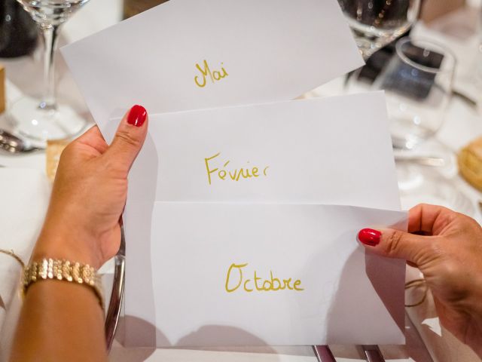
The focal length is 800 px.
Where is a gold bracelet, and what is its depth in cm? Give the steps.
Location: (62, 274)
Edge pixels: (23, 269), (99, 280)
Apparent span = √((99 − 23)² + (280 − 269)²) = 77 px
Real span ≈ 6.1 cm
Distance from the camera = focal length × real span / apparent span = 800 × 6.1 / 77 = 63.4 cm
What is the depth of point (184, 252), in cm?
68.5
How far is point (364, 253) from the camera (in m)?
0.70
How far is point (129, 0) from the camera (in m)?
0.88
